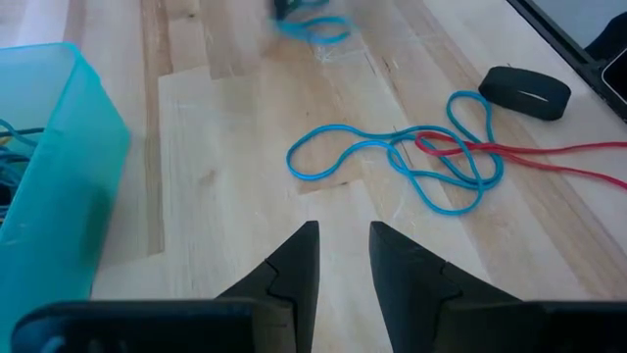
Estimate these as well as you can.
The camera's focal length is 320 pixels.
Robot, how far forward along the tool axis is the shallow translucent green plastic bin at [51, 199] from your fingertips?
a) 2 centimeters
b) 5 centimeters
b) 5 centimeters
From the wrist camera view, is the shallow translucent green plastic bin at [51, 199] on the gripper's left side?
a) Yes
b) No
a) Yes
